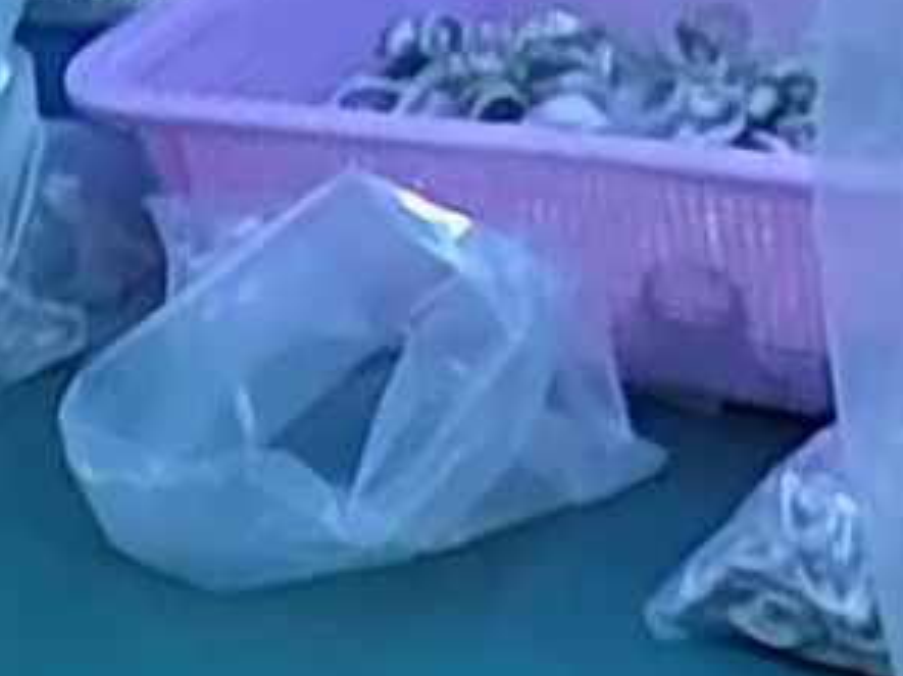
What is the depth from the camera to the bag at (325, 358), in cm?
52.8
